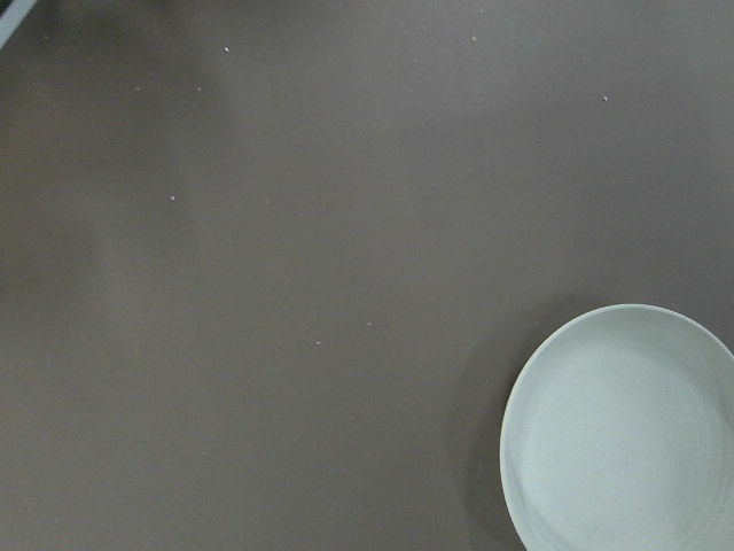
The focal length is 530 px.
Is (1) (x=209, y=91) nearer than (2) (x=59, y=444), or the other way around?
(2) (x=59, y=444)

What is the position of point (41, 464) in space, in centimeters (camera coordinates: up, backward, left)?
(-10.9, -31.1, 19.1)

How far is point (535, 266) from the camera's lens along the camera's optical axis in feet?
1.26

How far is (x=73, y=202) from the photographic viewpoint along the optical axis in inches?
13.14

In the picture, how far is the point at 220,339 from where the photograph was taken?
0.34 meters

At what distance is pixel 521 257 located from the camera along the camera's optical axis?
38.2cm

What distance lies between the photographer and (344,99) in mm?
375

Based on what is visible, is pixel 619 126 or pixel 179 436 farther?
pixel 619 126

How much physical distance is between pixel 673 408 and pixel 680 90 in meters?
0.25

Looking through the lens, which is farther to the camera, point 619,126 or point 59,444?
point 619,126

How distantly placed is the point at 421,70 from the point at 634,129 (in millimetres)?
173

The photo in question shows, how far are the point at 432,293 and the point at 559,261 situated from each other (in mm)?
99

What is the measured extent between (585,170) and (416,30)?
0.16 metres

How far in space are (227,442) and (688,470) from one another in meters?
0.32

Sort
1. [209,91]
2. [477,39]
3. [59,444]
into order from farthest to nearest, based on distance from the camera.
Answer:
[477,39] > [209,91] > [59,444]

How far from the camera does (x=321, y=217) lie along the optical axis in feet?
1.18

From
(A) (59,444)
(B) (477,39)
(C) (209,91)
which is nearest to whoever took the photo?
(A) (59,444)

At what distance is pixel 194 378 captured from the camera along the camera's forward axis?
33.2 centimetres

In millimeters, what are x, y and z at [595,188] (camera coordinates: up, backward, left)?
(67, -400, -171)

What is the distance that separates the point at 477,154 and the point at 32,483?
35.4 cm

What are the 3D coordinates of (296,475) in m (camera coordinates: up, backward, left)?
(-0.124, -0.335, 0.045)

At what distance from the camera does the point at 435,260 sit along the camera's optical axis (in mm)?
371

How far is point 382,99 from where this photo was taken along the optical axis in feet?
1.25
